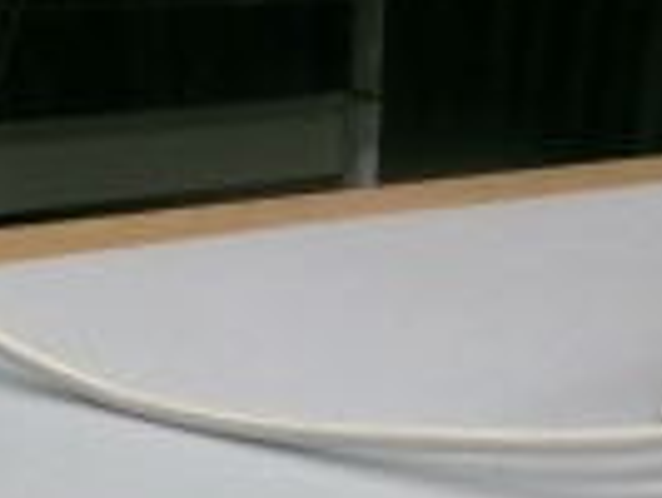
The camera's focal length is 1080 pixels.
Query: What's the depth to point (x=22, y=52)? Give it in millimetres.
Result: The depth is 2080 millimetres.
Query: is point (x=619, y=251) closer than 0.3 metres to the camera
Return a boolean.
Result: false
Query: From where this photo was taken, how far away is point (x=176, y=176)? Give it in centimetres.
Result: 204.4 centimetres or so.
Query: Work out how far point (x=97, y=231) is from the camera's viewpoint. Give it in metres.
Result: 0.548 metres or so.
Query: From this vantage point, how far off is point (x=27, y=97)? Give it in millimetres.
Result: Somewhere near 2106 millimetres.
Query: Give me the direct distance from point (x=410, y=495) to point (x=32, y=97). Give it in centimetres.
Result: I get 194.5 centimetres.
